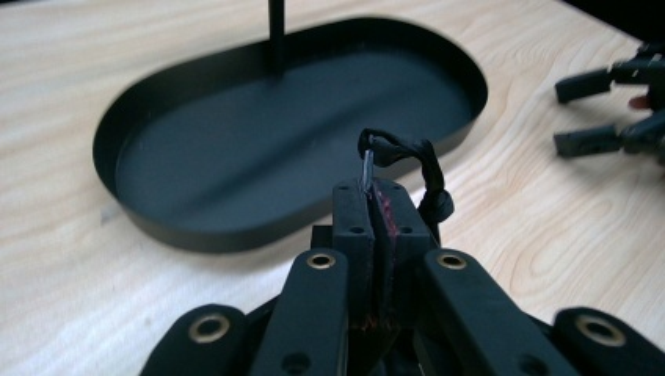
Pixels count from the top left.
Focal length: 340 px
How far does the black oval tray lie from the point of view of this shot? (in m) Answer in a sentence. Along the camera's viewing axis, the black oval tray is 0.242 m out.
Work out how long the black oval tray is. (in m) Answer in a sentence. The true length of the black oval tray, not its pixel size, is 0.296 m.
